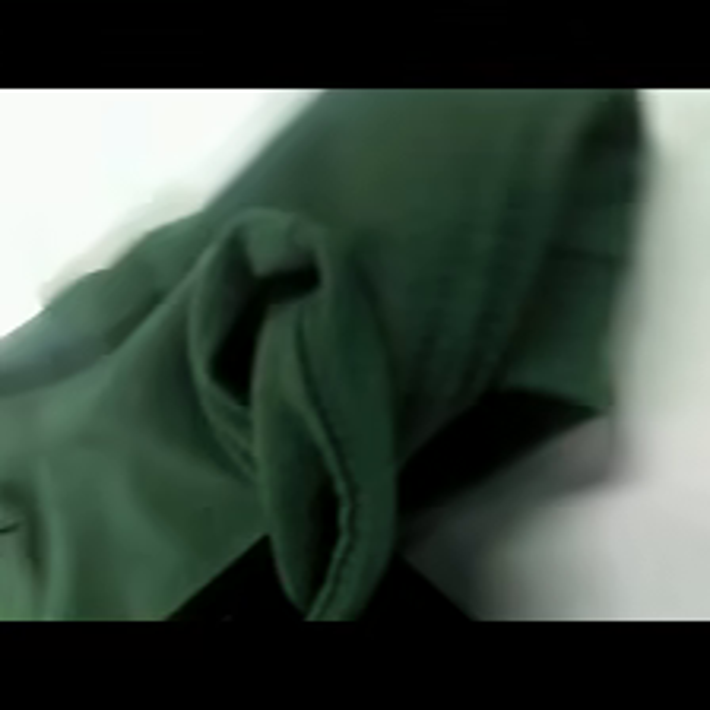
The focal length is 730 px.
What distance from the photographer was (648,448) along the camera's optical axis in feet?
0.43

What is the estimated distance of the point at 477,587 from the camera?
16.6 centimetres

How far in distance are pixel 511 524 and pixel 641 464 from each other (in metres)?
0.03

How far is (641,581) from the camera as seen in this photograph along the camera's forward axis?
13.7 centimetres

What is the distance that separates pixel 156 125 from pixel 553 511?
166 millimetres

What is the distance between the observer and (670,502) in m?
0.13

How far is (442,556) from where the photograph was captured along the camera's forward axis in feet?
0.56

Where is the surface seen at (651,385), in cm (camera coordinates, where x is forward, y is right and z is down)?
(12.8, 6.1, -0.2)

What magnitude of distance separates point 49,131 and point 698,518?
0.25 m

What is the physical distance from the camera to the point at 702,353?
12.0 cm

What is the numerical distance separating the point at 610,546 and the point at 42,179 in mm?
244

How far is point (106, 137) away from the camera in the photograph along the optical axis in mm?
248

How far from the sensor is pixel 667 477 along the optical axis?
5.10 inches

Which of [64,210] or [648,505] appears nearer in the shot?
[648,505]

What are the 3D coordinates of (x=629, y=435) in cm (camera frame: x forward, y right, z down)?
(13.3, 5.9, 0.8)

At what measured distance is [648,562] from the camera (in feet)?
0.44

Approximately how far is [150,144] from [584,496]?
0.17 m

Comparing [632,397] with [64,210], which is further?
[64,210]

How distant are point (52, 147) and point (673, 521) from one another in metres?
0.24

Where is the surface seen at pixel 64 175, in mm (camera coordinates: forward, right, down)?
(271, -91, -82)
